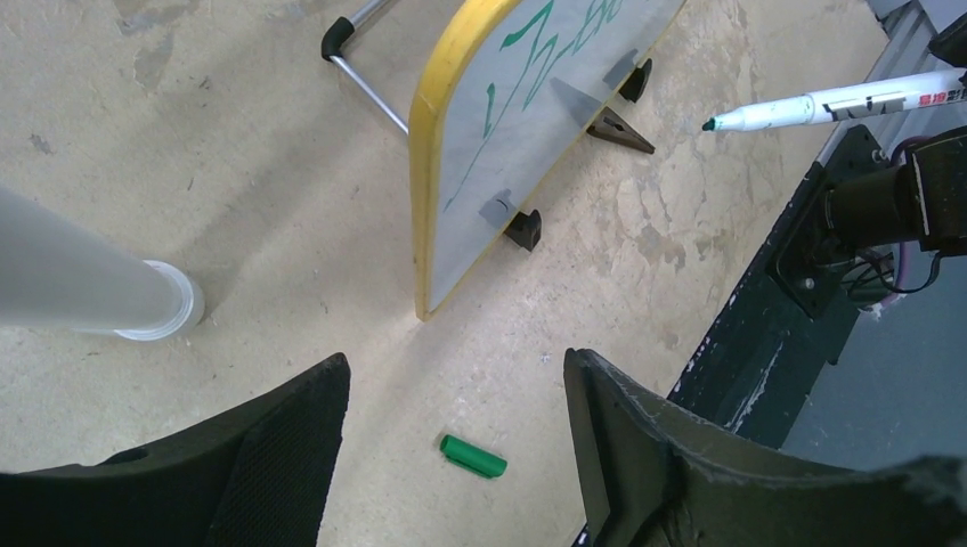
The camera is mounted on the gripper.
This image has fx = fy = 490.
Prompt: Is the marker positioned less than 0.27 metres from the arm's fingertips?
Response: yes

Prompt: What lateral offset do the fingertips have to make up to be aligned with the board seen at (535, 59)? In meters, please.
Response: right 0.019

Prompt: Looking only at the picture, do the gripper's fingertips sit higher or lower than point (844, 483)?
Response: higher

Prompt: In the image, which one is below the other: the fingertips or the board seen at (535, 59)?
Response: the fingertips

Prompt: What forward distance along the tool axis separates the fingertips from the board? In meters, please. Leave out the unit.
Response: 0.043

